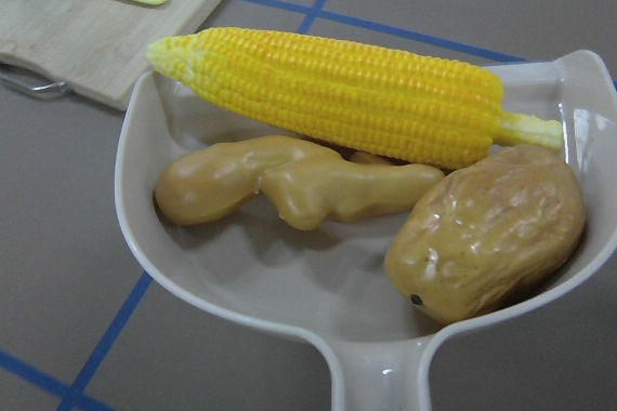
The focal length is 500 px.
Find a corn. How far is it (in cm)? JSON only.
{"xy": [395, 104], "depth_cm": 22.0}
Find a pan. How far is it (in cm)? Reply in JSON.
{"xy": [314, 288], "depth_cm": 21.3}
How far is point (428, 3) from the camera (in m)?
0.51
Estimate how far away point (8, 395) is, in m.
0.35
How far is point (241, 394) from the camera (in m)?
0.34
